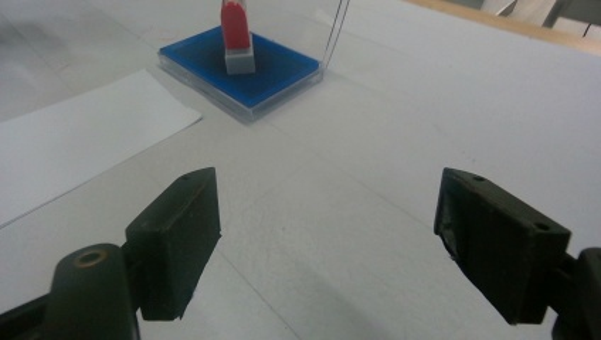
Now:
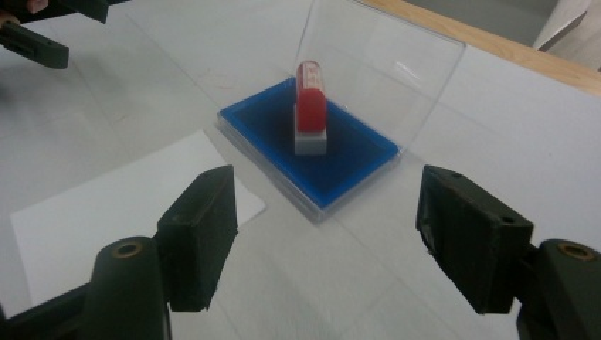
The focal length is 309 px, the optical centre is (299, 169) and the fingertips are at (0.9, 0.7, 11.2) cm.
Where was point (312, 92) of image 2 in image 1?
[232, 7]
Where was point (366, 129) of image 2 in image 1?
[290, 52]
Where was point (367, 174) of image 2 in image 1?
[291, 82]
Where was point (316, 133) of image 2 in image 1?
[243, 50]
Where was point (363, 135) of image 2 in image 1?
[288, 56]
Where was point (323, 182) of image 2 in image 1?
[252, 90]
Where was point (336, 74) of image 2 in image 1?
[261, 14]
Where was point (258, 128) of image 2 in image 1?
[195, 59]
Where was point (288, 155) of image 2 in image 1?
[221, 74]
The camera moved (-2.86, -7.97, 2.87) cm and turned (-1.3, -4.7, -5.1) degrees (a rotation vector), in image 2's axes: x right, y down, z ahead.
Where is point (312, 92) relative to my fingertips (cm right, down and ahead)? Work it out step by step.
In image 1: (232, 7)
Lens distortion: small
Without the rotation = (232, 7) rotated by (1.3, 4.7, 5.1) degrees = (272, -4)
Shift in y = -4 - 92 = -96 px
Pixels from centre = -4 - 169 = -173 px
Depth = (focal length · move down - pixels from centre · move ahead) / shift = (309 · (-7.97) - (-173) · 2.87) / (-96) = (-2462.73 - (-496.51)) / (-96) = -1966.22 / (-96) = 20.5 cm
Right of the camera = (x - centre x) · depth / focal length = (312 - 299) · 20.5 / 309 = 0.9 cm
Down from the camera = (y - centre y) · depth / focal length = (92 - 169) · 20.5 / 309 = -5.1 cm
From the fingertips = (right, down, depth) - fingertips = (0.9, -5.1, 20.5) - (0.9, 0.7, 11.2) = (0.0, -5.8, 9.3) cm
Between the fingers? no
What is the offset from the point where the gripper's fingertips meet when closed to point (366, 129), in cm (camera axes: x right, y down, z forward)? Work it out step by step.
In image 1: (290, 52)
Lens distortion: small
Without the rotation = (290, 52) rotated by (1.3, 4.7, 5.1) degrees = (326, 44)
Shift in y = 44 - 129 = -85 px
Pixels from centre = 44 - 169 = -125 px
Depth = (focal length · move down - pixels from centre · move ahead) / shift = (309 · (-7.97) - (-125) · 2.87) / (-85) = (-2462.73 - (-358.75)) / (-85) = -2103.98 / (-85) = 24.8 cm
Right of the camera = (x - centre x) · depth / focal length = (366 - 299) · 24.8 / 309 = 5.4 cm
Down from the camera = (y - centre y) · depth / focal length = (129 - 169) · 24.8 / 309 = -3.2 cm
From the fingertips = (right, down, depth) - fingertips = (5.4, -3.2, 24.8) - (0.9, 0.7, 11.2) = (4.5, -3.9, 13.6) cm
Between the fingers? no
